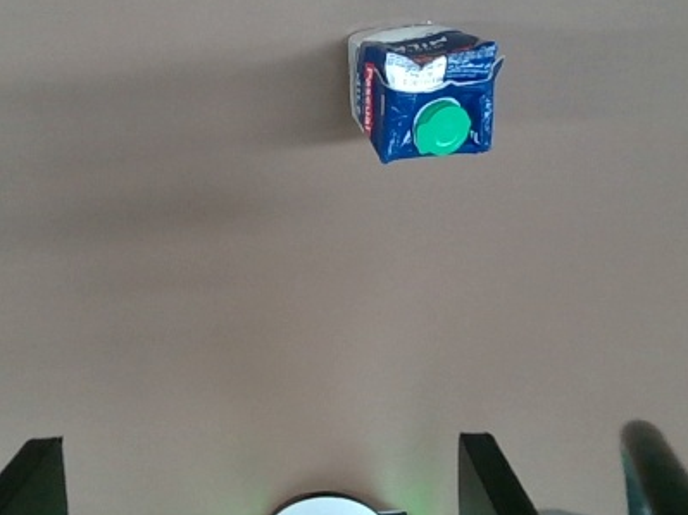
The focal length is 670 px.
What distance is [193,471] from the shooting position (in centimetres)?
72.0

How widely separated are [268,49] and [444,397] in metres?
0.391

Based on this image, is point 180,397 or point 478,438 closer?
point 478,438

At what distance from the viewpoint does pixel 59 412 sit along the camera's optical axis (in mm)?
678

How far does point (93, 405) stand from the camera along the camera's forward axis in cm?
67.8

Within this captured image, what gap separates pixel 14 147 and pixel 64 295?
0.148 m

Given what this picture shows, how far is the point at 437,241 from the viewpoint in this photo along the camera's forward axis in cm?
63.1

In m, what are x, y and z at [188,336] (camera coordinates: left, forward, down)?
(0.152, 0.653, 0.077)

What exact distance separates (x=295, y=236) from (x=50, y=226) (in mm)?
225

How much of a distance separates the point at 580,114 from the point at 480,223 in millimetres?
130

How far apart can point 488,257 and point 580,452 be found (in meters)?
0.260

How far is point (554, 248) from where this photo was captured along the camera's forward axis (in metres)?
0.644

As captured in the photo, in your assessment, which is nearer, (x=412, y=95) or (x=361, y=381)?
(x=412, y=95)

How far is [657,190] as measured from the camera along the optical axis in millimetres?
627

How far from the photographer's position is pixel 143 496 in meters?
0.730

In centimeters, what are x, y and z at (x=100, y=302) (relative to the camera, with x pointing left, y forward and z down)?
(23.2, 63.0, 4.3)

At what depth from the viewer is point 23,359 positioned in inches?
25.58

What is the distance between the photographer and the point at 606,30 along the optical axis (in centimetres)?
56.2

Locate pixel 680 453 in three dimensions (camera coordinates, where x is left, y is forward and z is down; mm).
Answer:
(-362, 757, 211)

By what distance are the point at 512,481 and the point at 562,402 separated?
0.630m

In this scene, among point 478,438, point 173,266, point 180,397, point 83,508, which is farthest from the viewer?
point 83,508

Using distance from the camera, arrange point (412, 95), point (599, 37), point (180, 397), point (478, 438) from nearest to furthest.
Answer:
point (478, 438)
point (412, 95)
point (599, 37)
point (180, 397)

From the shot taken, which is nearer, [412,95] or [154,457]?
[412,95]
